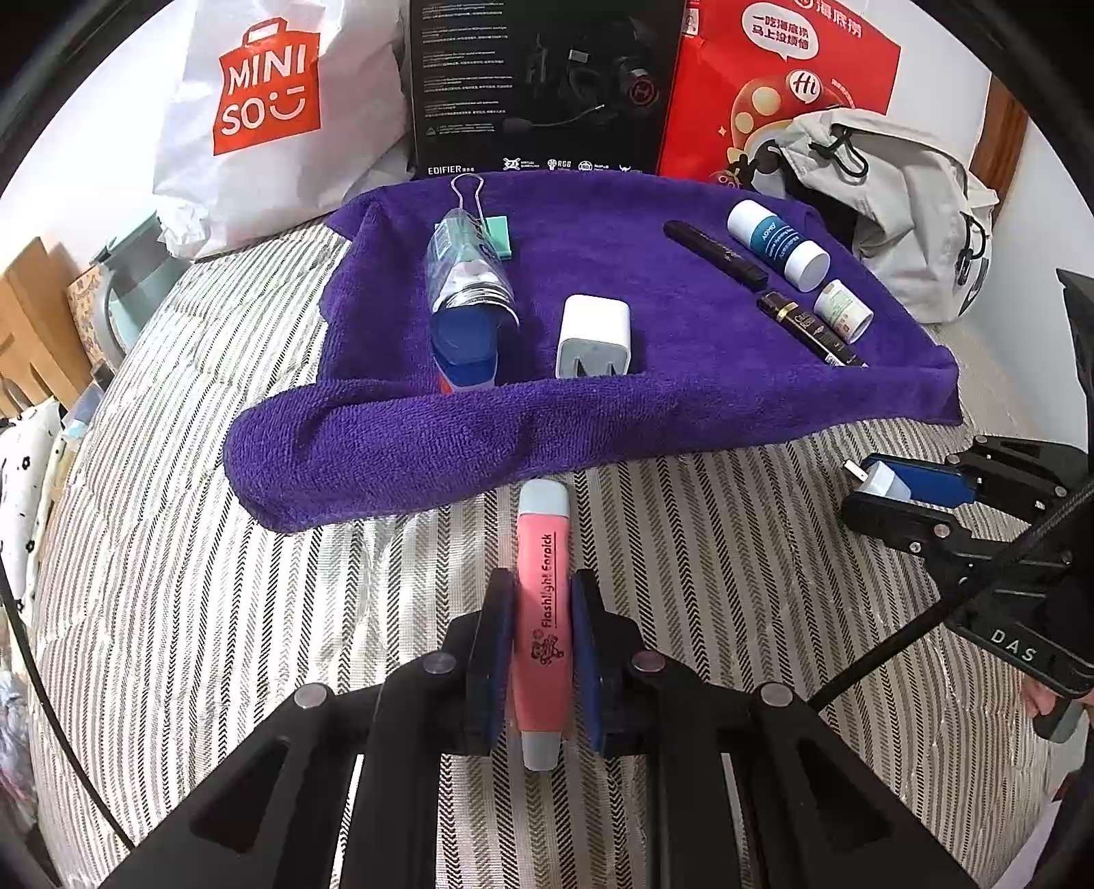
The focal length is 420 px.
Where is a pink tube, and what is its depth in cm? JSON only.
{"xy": [541, 674], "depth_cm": 10.6}
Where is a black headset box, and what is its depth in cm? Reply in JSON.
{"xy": [530, 115], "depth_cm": 24.8}
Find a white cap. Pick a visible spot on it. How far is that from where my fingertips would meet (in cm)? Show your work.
Where the fingertips would meet: pixel (539, 583), depth: about 13.1 cm
White cap: pixel (541, 495), depth: about 13.2 cm
Ahead = object depth - fingertip depth = 13.2 - 13.1 = 0.1 cm
Right of the fingertips: about 0.0 cm
Down from the fingertips: about -2.8 cm
Distance = sqrt(ahead^2 + right^2 + down^2) = sqrt(0.1^2 + 0.0^2 + (-2.8)^2) = 2.8 cm
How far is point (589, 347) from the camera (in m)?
0.148
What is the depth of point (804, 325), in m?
0.191
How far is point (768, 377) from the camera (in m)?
0.132
